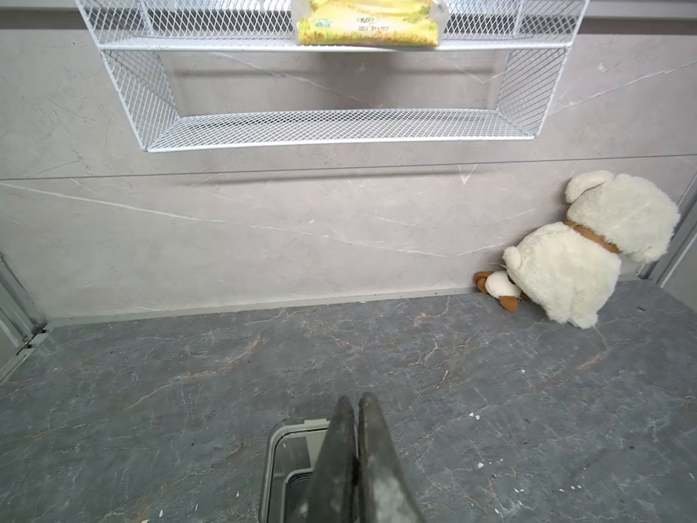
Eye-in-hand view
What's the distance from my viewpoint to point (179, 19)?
About 318 mm.
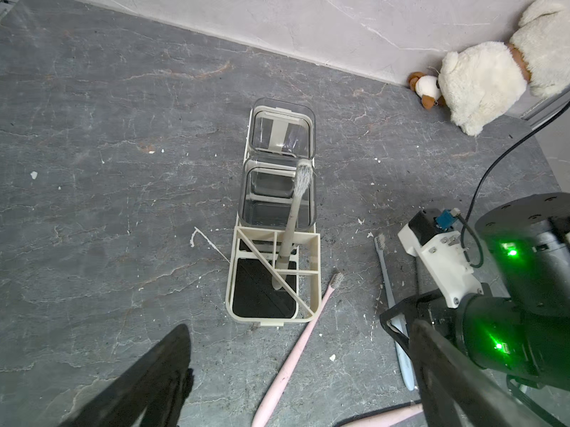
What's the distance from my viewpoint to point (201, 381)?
About 268 mm.
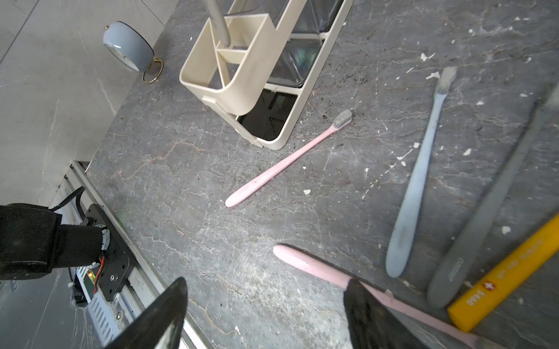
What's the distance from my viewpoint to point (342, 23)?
About 260 mm.
